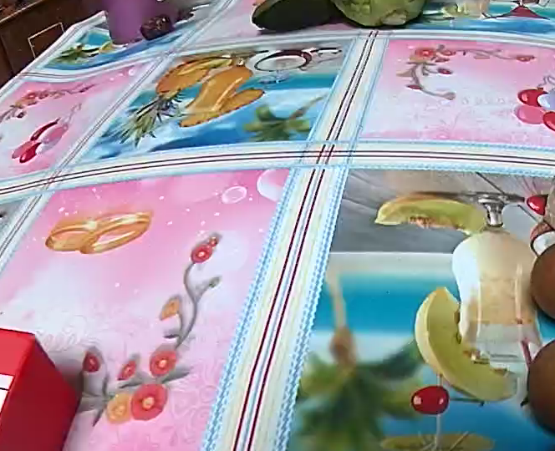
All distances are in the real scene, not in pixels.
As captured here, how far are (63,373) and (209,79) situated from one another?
19.3 cm

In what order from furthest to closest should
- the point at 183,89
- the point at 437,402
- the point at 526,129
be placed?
the point at 183,89 → the point at 526,129 → the point at 437,402

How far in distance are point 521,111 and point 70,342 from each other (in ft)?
0.665

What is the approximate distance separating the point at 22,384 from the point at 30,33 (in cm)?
134.3

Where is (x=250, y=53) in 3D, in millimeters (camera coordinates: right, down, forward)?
(-21, -107, 310)

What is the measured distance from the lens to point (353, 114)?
225mm

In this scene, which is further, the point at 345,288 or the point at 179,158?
the point at 179,158

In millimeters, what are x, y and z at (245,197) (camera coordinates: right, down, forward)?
(-12, -11, 190)

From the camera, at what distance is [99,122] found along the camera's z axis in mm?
283

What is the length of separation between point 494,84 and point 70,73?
313mm

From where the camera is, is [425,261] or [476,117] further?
[476,117]

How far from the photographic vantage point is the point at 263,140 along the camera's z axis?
0.724ft

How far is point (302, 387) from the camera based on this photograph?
125 millimetres

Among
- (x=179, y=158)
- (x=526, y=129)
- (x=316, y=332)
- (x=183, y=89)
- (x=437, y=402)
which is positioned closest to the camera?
(x=437, y=402)

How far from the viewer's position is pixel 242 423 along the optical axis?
0.121 m

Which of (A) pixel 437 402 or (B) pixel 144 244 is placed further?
(B) pixel 144 244

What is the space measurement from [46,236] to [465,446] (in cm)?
18.3

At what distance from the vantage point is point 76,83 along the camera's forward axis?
0.357 m

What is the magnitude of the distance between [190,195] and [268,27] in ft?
0.609

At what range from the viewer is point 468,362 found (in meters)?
0.120

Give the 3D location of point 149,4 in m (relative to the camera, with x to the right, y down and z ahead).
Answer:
(-0.114, -0.185, 0.391)

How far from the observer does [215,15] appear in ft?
1.327

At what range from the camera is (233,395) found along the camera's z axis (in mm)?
128
